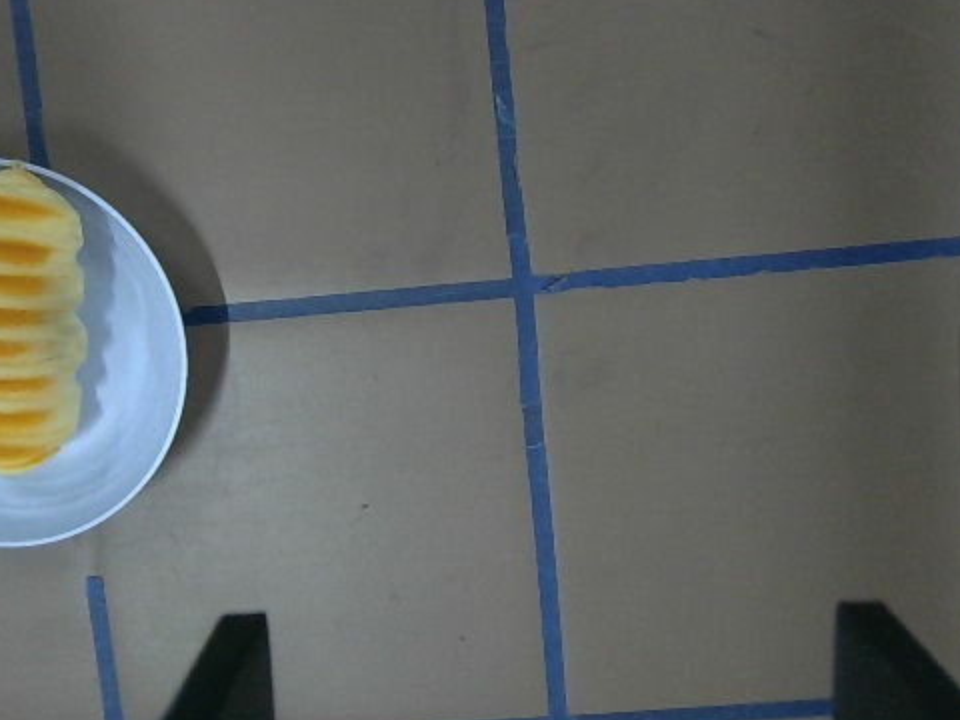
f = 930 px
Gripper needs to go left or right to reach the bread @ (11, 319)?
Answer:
Left
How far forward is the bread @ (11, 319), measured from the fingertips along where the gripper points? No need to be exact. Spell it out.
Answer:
Eleven inches
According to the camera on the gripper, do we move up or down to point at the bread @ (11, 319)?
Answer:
Up
